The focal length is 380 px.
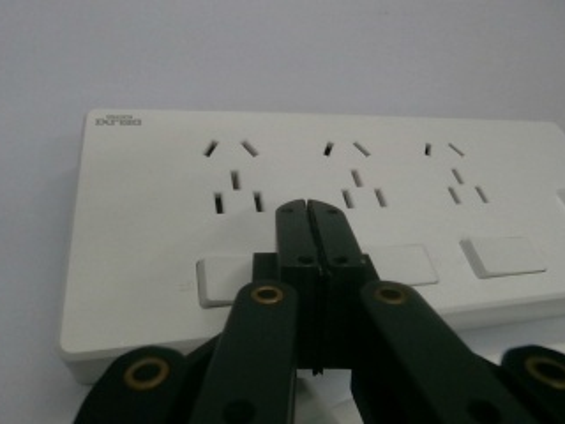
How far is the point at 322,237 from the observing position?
87 mm

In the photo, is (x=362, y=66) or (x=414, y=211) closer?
(x=414, y=211)

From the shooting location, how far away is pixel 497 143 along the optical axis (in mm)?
172

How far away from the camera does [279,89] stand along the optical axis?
200 mm

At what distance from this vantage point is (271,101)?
0.193 m

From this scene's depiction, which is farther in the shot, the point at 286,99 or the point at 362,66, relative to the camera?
the point at 362,66

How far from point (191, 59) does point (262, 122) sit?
0.081 metres

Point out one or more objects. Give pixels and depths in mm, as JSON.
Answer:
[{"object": "power strip", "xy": [158, 193], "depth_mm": 118}]

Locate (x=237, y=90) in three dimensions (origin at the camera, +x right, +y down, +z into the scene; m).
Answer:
(-0.023, -0.061, 0.192)

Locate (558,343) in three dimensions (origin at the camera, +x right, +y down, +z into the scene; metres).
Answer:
(0.103, 0.049, 0.147)

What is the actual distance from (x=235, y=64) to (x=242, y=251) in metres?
0.130

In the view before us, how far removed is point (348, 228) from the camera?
0.298 feet

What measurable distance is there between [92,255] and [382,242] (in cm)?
8.7

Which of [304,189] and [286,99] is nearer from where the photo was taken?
[304,189]

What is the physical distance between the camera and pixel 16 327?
0.108 m

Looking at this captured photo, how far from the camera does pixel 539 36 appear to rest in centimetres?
31.1

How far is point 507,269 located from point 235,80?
0.485ft

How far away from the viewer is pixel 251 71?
0.668 feet
